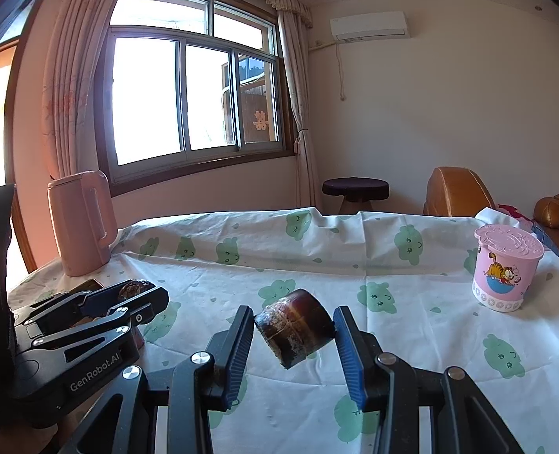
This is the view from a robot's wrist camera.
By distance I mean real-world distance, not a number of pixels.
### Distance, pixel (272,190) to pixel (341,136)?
0.96 m

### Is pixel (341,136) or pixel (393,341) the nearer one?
pixel (393,341)

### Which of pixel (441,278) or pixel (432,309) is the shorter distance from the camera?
pixel (432,309)

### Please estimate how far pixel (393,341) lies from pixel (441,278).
0.15 m

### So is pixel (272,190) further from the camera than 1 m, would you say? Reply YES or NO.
YES

